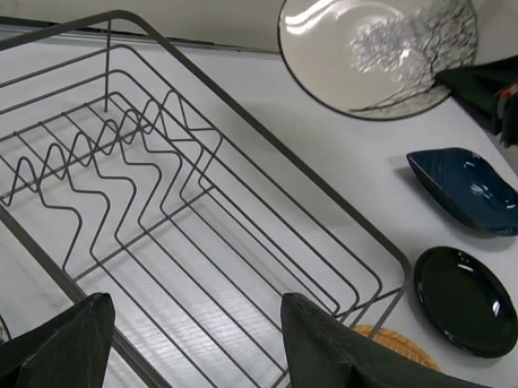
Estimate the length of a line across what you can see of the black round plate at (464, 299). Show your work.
Actual size ≈ 14.7 cm
Edges: (420, 256), (511, 347)
Size in pixels = √((511 - 420)² + (347 - 256)²) = 129 px
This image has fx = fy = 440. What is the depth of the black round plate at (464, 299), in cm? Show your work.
Distance from the camera = focal length · actual size / size in pixels = 440 · 14.7 / 129 = 50.1 cm
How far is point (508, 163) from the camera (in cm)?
80.9
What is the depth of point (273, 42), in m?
0.729
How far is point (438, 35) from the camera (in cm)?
46.7
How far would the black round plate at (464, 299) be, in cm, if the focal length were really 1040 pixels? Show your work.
Distance from the camera = focal length · actual size / size in pixels = 1040 · 14.7 / 129 = 118.5 cm
